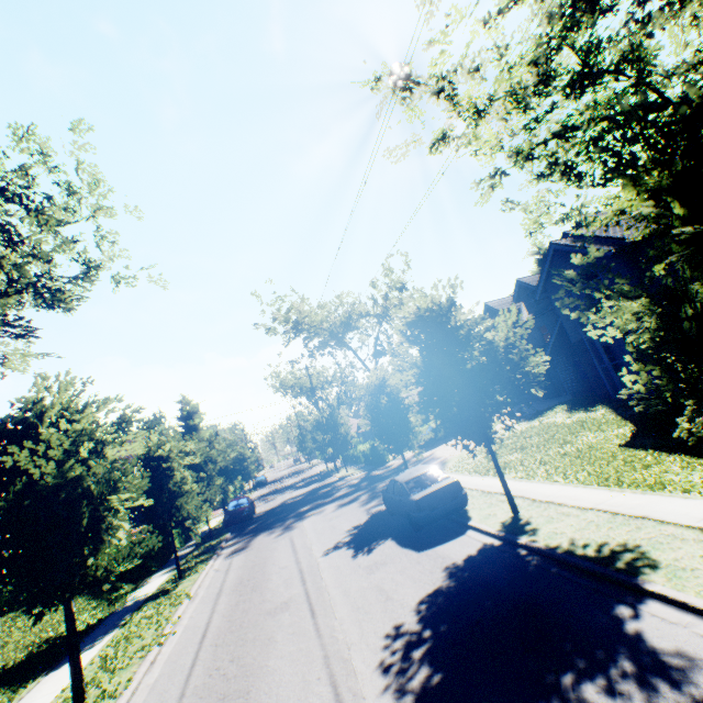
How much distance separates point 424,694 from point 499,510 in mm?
6707

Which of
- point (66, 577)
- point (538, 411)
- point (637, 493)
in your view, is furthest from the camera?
point (538, 411)

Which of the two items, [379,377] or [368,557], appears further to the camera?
[379,377]

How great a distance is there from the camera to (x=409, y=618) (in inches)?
265

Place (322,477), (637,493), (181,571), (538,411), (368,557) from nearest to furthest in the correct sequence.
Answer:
(637,493) → (368,557) → (181,571) → (538,411) → (322,477)

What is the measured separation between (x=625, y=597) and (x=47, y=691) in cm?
1281

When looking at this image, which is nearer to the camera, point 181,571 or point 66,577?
point 66,577

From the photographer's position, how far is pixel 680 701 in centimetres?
367

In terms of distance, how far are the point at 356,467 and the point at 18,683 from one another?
94.2 feet

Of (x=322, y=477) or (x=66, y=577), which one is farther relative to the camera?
(x=322, y=477)

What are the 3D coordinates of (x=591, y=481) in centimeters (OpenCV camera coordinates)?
(723, 392, 1059)

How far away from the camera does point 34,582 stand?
24.9 feet

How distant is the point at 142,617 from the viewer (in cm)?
1155

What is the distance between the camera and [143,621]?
11.2 meters

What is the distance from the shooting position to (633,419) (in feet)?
45.9

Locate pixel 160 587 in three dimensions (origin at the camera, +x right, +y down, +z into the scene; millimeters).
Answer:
(-7963, 9845, 14688)

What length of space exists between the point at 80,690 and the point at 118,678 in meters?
0.74

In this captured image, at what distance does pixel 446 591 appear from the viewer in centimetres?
727

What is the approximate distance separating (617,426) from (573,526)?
8.62 metres

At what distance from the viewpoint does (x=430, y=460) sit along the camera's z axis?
79.6ft

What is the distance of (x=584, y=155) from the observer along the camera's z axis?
11695 mm

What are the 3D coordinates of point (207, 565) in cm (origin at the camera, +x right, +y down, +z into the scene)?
(-643, 952, 1566)

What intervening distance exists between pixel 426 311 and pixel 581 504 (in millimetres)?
6562
